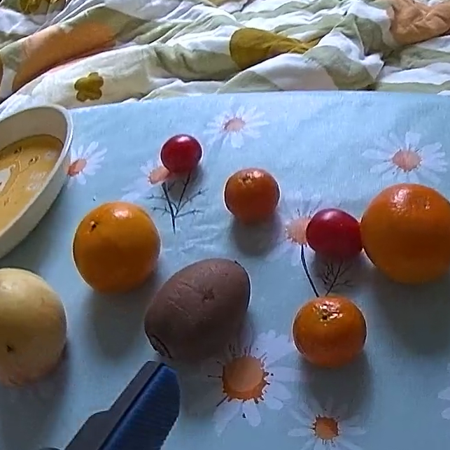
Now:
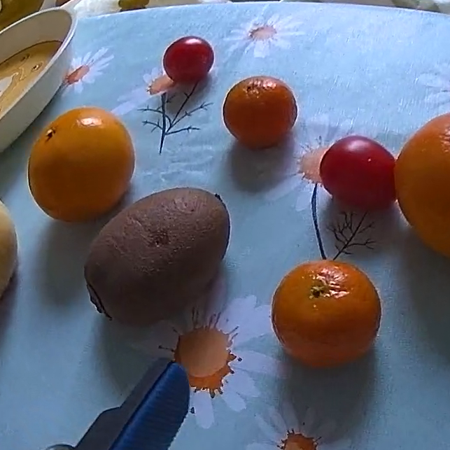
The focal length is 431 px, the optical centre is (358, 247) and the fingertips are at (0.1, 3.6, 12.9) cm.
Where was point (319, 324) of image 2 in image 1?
[328, 341]
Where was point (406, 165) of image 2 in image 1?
[367, 227]
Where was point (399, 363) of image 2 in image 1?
[383, 358]
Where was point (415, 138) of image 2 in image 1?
[371, 207]
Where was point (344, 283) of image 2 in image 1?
[340, 309]
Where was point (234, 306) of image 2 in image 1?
[260, 338]
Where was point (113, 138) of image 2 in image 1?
[142, 225]
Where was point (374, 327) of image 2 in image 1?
[363, 337]
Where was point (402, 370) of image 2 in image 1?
[385, 363]
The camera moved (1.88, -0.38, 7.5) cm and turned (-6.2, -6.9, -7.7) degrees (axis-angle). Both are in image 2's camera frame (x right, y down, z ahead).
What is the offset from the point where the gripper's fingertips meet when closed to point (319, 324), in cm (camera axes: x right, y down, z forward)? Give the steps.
Same point in image 1: (328, 341)
Lens distortion: small
Corrected for the turn = (328, 341) rotated by (6.2, 6.9, 7.7) degrees = (371, 292)
Disparity in x = 371 - 319 = 52 px
Pixels from centre = 371 - 358 = 13 px
Depth = (focal length · move right - pixels from centre · move ahead) / disparity = (431 · 1.88 - 13 · 7.5) / 52 = (810.28 - 97.5) / 52 = 712.78 / 52 = 13.7 cm
Right of the camera = (x - centre x) · depth / focal length = (319 - 358) · 13.7 / 431 = -1.2 cm
Down from the camera = (y - centre y) · depth / focal length = (324 - 247) · 13.7 / 431 = 2.4 cm
From the fingertips = (right, down, depth) - fingertips = (-1.2, 2.4, 13.7) - (0.1, 3.6, 12.9) = (-1.3, -1.2, 0.8) cm
Is that point where the fingertips would close? maybe
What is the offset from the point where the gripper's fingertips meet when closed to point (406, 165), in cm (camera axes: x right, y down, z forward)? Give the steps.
Same point in image 1: (367, 227)
Lens distortion: small
Corrected for the turn = (367, 227) rotated by (6.2, 6.9, 7.7) degrees = (425, 184)
Disparity in x = 425 - 406 = 19 px
Pixels from centre = 425 - 358 = 67 px
Depth = (focal length · move right - pixels from centre · move ahead) / disparity = (431 · 1.88 - 67 · 7.5) / 19 = (810.28 - 502.5) / 19 = 307.78 / 19 = 16.2 cm
Right of the camera = (x - centre x) · depth / focal length = (406 - 358) · 16.2 / 431 = 1.8 cm
Down from the camera = (y - centre y) · depth / focal length = (165 - 247) · 16.2 / 431 = -3.1 cm
From the fingertips = (right, down, depth) - fingertips = (1.8, -3.1, 16.2) - (0.1, 3.6, 12.9) = (1.7, -6.7, 3.3) cm
Is that point where the fingertips would close? no
